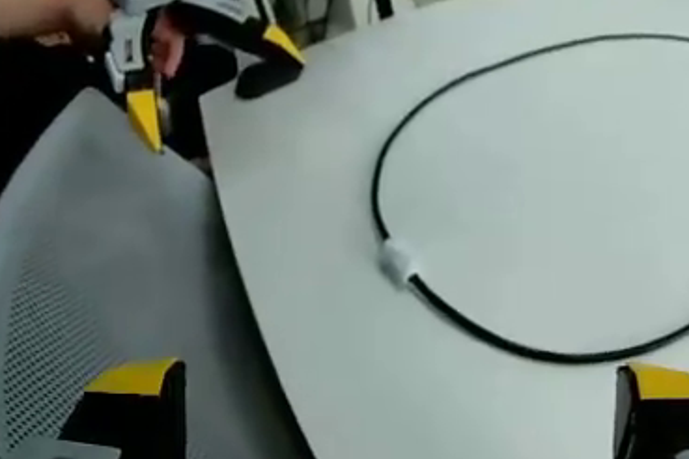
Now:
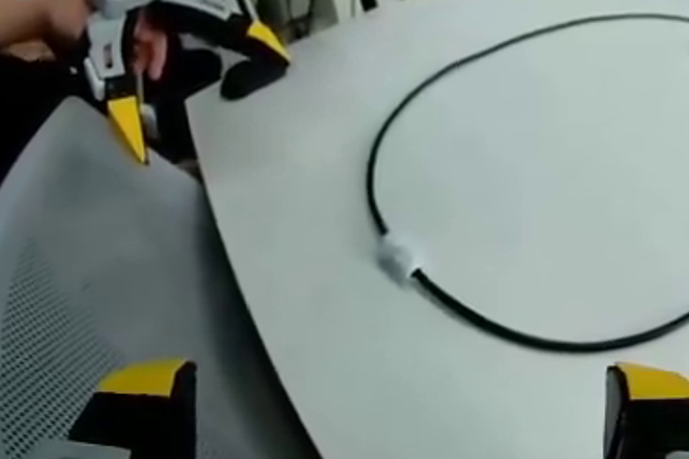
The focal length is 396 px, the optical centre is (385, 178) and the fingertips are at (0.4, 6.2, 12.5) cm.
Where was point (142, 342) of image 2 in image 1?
[145, 335]
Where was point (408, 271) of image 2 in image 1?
[405, 275]
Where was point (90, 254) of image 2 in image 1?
[99, 246]
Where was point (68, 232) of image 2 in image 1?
[78, 224]
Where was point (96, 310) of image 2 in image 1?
[101, 302]
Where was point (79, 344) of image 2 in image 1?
[83, 336]
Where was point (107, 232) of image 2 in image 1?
[117, 223]
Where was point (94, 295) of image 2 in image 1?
[101, 288]
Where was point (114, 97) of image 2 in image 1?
[133, 90]
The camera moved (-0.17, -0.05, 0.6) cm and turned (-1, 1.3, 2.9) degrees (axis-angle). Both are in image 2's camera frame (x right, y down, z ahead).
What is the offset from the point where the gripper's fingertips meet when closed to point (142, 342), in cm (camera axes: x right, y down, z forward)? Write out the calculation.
Same point in image 1: (145, 335)
Lens distortion: too large to triangulate
Depth ≈ 20.4 cm
Right of the camera ≈ -15.6 cm
Down from the camera ≈ 10.6 cm
Offset = (right, down, depth) - fingertips = (-15.6, 10.6, 20.4) - (0.4, 6.2, 12.5) = (-16.0, 4.4, 7.9) cm
Between the fingers? no
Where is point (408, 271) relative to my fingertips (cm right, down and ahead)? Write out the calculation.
Same point in image 1: (405, 275)
Lens distortion: small
Without the rotation = (405, 275) rotated by (1, -1.3, -2.9) degrees = (401, 267)
Shift in x = 401 - 408 = -7 px, too small to triangulate
Depth ≈ 25.4 cm
Right of the camera = (x - centre x) * depth / focal length = (408 - 385) * 25.4 / 396 = 1.5 cm
Down from the camera = (y - centre y) * depth / focal length = (271 - 178) * 25.4 / 396 = 6.0 cm
Offset = (right, down, depth) - fingertips = (1.5, 6.0, 25.4) - (0.4, 6.2, 12.5) = (1.1, -0.2, 12.9) cm
Between the fingers? no
